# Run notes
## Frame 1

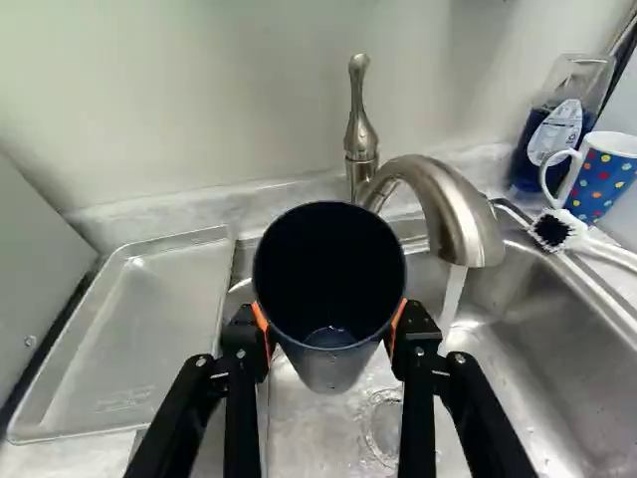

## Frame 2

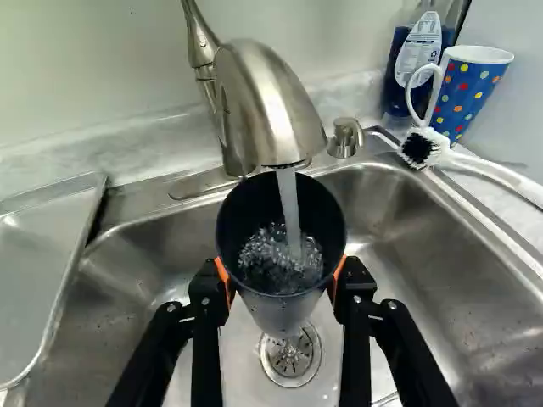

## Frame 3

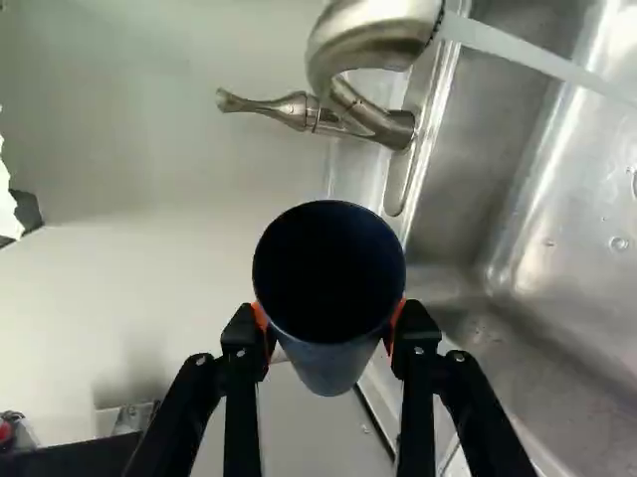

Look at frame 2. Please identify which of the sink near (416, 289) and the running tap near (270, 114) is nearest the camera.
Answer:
the running tap
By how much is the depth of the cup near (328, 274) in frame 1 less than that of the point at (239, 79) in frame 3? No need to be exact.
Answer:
7 inches
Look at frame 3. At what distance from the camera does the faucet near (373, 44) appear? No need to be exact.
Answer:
5 inches
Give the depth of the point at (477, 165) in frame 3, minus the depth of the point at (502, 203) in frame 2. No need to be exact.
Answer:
3 inches
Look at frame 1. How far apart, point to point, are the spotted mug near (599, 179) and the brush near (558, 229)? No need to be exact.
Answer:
3 inches
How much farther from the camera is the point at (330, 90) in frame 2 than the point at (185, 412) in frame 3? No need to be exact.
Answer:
12 inches
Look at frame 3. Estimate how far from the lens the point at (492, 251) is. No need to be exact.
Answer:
17 inches
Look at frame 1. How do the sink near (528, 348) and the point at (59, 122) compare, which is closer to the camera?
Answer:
the point at (59, 122)
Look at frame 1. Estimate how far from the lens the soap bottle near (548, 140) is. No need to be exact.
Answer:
15 inches
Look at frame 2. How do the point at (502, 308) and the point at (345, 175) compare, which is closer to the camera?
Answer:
the point at (502, 308)
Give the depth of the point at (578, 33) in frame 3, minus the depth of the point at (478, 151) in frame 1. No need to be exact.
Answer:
-6 inches
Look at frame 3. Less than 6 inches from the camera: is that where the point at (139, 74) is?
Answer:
no
